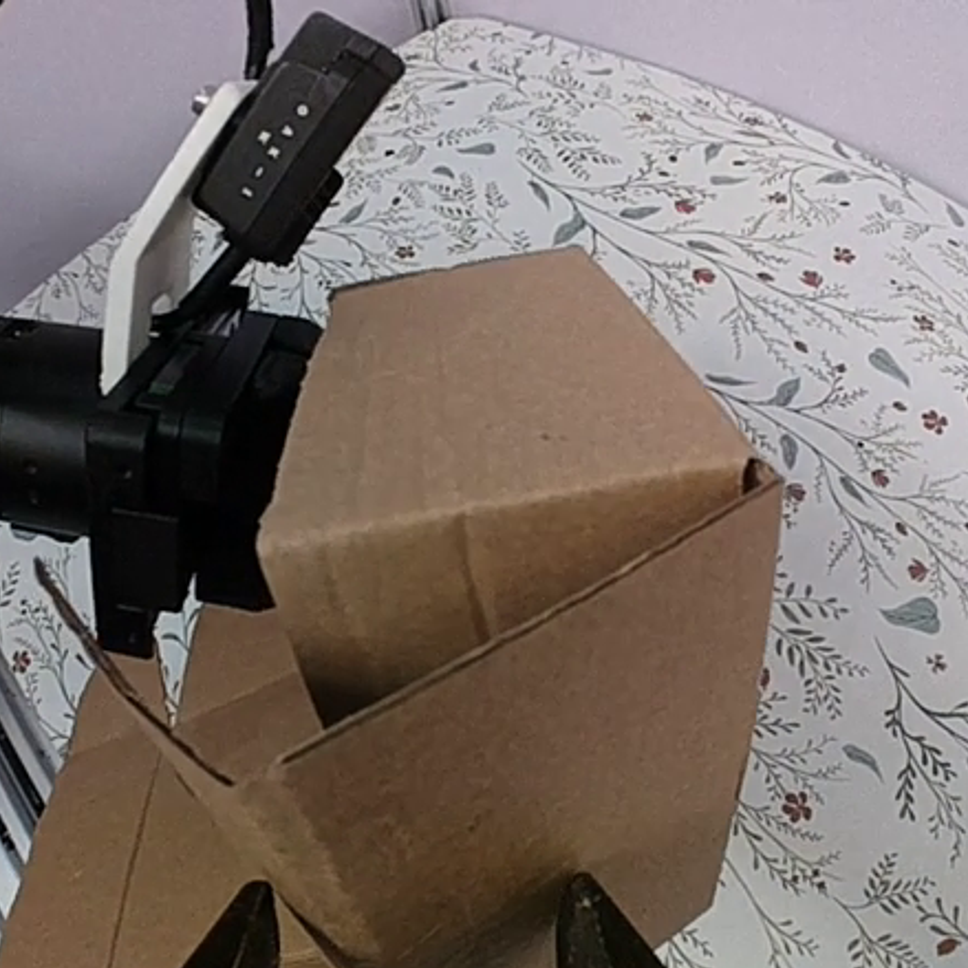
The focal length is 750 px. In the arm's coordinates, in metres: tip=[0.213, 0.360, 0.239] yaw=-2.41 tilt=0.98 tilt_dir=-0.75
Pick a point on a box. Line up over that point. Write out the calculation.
Box: at (488, 700)
Spot straight below the gripper: (415, 912)
Error right in the image ≈ 0.013 m
Error up in the image ≈ 0.021 m
Image right, in the arm's axes = (cos(yaw), sin(yaw)) = (cos(-2.41), sin(-2.41)) = (-0.744, -0.668)
Image up, in the arm's axes = (-sin(yaw), cos(yaw)) = (0.668, -0.744)
Move = error right * image right + error up * image up = 0.013 * (-0.744, -0.668) + 0.021 * (0.668, -0.744) = (0.004, -0.024) m
Goal = tip + move = (0.213, 0.360) + (0.004, -0.024) = (0.217, 0.336) m
Distance to move = sqrt(0.004^2 + (-0.024)^2) = 0.024 m
Lined up before the move (within 0.02 m)? 0.024 >= 0.02, so no
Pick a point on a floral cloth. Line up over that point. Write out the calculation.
Floral cloth: at (905, 358)
Spot straight below the gripper: (415, 912)
Error right in the image ≈ 0.278 m
Error up in the image ≈ 0.276 m
Image right, in the arm's axes = (cos(yaw), sin(yaw)) = (cos(-2.41), sin(-2.41)) = (-0.744, -0.668)
Image up, in the arm's axes = (-sin(yaw), cos(yaw)) = (0.668, -0.744)
Move = error right * image right + error up * image up = 0.278 * (-0.744, -0.668) + 0.276 * (0.668, -0.744) = (-0.022, -0.391) m
Goal = tip + move = (0.213, 0.360) + (-0.022, -0.391) = (0.191, -0.031) m
Distance to move = sqrt((-0.022)^2 + (-0.391)^2) = 0.392 m
Lined up before the move (within 0.02 m)? 0.392 >= 0.02, so no
